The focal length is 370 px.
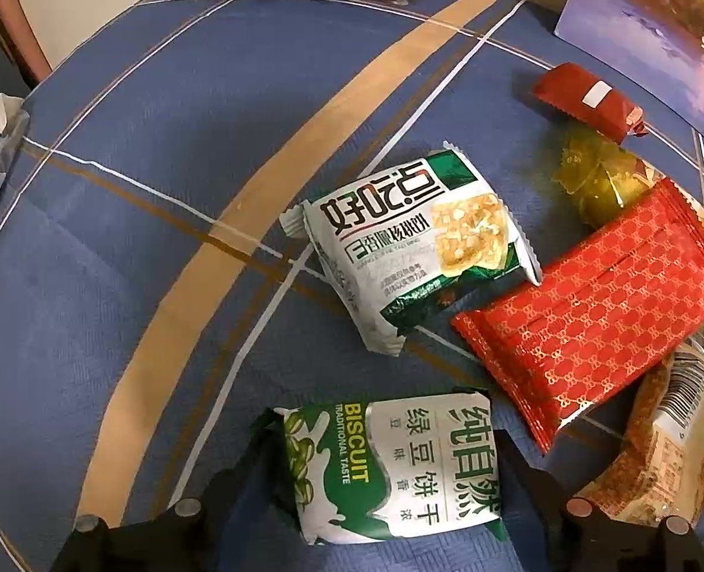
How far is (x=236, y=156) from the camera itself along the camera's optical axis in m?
0.168

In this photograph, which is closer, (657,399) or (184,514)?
(184,514)

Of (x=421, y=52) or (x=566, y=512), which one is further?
(x=421, y=52)

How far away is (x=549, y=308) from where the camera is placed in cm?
11.6

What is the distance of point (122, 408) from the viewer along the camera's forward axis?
0.122m

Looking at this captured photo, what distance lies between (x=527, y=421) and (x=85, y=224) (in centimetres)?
22.9

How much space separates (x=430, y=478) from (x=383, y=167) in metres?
0.130

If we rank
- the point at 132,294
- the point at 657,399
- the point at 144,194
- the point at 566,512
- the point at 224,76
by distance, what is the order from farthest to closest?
the point at 224,76 → the point at 144,194 → the point at 132,294 → the point at 657,399 → the point at 566,512

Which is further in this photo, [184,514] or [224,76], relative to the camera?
[224,76]

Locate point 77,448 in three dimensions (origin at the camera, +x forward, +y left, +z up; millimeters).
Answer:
(115, 124, -64)

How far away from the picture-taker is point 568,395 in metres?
0.106

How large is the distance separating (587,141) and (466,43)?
12.8 centimetres

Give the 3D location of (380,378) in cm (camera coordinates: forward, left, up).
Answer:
(12.5, -1.0, -3.2)

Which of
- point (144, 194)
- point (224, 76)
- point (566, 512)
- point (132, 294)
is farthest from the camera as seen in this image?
point (224, 76)

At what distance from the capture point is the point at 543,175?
0.526 ft

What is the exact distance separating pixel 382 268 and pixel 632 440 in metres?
0.109

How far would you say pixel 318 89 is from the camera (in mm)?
186

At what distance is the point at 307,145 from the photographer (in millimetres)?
168

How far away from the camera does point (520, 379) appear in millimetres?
113

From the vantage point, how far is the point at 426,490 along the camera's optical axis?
0.085 metres

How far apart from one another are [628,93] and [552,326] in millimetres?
249

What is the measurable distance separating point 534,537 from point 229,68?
0.910 ft

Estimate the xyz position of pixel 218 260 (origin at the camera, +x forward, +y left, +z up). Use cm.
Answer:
(14.5, 5.6, 1.2)
